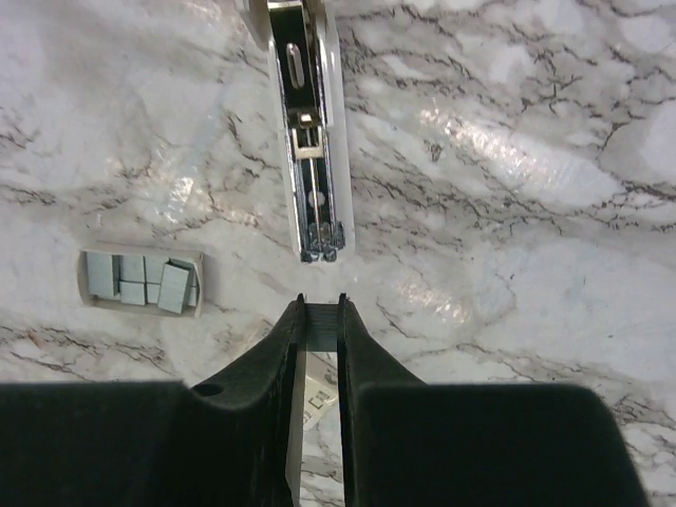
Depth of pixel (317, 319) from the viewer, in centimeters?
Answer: 14.6 centimeters
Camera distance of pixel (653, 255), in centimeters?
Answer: 19.8 centimeters
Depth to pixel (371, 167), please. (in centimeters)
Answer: 18.9 centimeters
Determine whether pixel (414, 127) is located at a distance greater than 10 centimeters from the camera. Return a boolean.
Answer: true
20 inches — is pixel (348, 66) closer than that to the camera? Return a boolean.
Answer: true
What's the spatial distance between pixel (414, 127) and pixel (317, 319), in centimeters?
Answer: 9.6 centimeters
